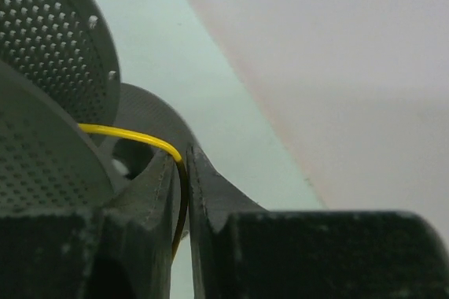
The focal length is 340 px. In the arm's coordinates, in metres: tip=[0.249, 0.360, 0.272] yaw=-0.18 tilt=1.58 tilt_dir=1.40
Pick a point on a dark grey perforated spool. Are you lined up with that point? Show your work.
Dark grey perforated spool: at (43, 27)
Where the gripper would land if lowered straight down: (44, 279)
Gap right in the image ≈ -0.070 m
Gap up in the image ≈ 0.030 m
Image right, in the arm's axes = (cos(yaw), sin(yaw)) = (cos(-0.18), sin(-0.18)) = (0.984, -0.179)
Image up, in the arm's axes = (-sin(yaw), cos(yaw)) = (0.179, 0.984)
Move = gap right · image right + gap up · image up = -0.070 · (0.984, -0.179) + 0.030 · (0.179, 0.984) = (-0.064, 0.042) m
Target = tip + move = (0.249, 0.360) + (-0.064, 0.042) = (0.185, 0.402) m
Distance to move = √((-0.064)² + 0.042²) = 0.077 m
Lined up (within 0.02 m)? 0.077 ≥ 0.02, so no
